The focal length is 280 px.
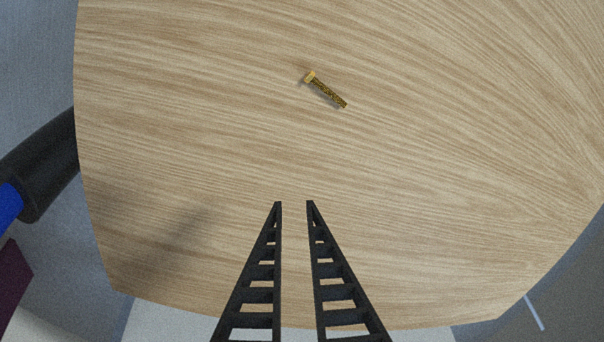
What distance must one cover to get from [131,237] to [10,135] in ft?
1.270

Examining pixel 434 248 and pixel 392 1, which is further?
pixel 434 248

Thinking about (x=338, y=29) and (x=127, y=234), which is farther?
(x=127, y=234)

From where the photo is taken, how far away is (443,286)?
13.62 inches

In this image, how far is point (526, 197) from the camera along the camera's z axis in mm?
262

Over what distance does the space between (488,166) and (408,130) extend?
4.26 inches

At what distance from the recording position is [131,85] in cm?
17.2

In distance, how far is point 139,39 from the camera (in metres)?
0.155

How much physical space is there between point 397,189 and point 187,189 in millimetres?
186

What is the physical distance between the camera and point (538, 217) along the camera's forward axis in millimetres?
288

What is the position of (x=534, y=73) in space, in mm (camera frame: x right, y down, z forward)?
(214, -89, 179)

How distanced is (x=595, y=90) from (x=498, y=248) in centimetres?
25.3

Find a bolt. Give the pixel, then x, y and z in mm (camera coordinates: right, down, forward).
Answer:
[324, 88], at (15, -55, 180)

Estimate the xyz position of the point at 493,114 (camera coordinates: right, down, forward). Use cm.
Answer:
(17.1, -5.0, 20.1)

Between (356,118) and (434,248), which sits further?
(434,248)

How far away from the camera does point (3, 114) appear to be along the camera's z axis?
27.4 cm

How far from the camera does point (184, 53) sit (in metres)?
0.165

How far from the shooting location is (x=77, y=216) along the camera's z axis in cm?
140.7
